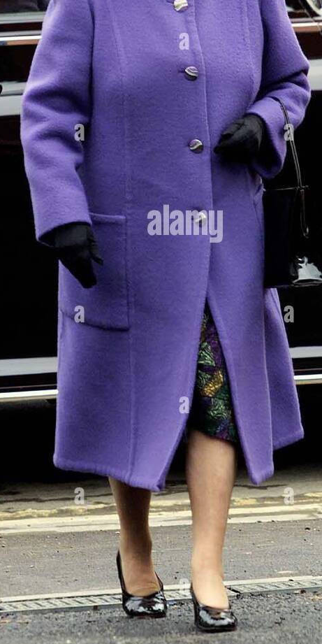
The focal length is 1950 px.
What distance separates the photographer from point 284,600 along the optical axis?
169 inches

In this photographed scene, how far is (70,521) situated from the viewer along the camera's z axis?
5.30 m

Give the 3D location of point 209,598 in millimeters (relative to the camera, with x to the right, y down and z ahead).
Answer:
(100, 564, 4020)

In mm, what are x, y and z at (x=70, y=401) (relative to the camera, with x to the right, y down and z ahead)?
(-191, 166, 4120)

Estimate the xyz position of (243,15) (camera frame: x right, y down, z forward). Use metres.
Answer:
(0.17, -0.65, 4.12)

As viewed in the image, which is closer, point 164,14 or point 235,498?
point 164,14

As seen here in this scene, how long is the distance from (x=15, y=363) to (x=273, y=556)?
41.2 inches

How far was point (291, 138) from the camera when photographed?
13.6 ft

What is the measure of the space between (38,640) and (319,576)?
0.82 m

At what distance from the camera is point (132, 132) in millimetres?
4014

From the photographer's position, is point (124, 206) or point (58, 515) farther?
point (58, 515)

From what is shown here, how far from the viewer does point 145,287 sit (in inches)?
159

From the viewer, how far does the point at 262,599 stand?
14.2 ft

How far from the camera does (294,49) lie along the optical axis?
13.7ft

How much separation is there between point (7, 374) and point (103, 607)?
1.30m

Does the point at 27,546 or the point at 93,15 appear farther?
the point at 27,546

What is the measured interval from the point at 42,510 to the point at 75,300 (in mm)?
1487

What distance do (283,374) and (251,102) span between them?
590 mm

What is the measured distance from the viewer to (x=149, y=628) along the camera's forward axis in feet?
13.4

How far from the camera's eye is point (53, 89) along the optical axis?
397 centimetres

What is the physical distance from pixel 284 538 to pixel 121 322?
46.9 inches
